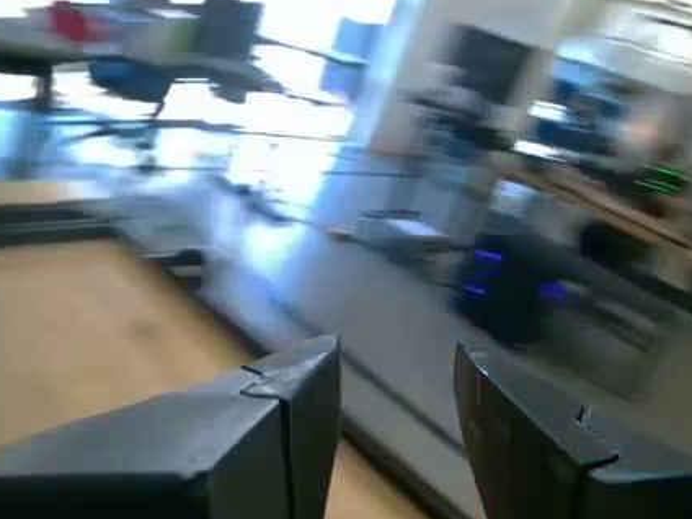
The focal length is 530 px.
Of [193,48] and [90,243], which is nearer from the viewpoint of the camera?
[90,243]

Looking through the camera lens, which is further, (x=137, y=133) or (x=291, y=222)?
(x=291, y=222)

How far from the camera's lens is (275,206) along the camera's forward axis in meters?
3.666

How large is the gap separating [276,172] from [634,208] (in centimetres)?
248.6

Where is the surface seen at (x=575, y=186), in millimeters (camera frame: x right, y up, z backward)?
(1395, 441, -3196)

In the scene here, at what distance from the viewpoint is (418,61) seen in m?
3.729

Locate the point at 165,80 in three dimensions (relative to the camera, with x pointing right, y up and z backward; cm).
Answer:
(-98.6, 97.8, -292.2)

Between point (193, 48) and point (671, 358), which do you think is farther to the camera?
point (671, 358)

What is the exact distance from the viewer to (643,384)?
2.928 m

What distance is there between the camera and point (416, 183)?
3.891m

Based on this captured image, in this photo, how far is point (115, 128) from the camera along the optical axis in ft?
10.485

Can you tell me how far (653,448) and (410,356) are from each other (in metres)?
2.536

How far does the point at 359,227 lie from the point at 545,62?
160.5 cm

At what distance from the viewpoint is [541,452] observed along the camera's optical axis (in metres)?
0.067

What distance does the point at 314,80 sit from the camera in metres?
3.793

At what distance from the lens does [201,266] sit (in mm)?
710

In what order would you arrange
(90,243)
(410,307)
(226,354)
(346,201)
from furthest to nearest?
(346,201) > (410,307) > (90,243) > (226,354)

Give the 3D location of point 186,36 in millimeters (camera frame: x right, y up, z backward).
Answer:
(-739, 1036, -2483)

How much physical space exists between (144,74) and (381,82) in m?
1.661

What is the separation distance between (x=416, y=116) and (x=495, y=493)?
3.904 metres

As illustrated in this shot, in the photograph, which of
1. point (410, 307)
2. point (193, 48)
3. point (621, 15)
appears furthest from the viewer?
point (621, 15)

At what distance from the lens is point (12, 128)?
2963 millimetres

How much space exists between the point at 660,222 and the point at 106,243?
3378 mm
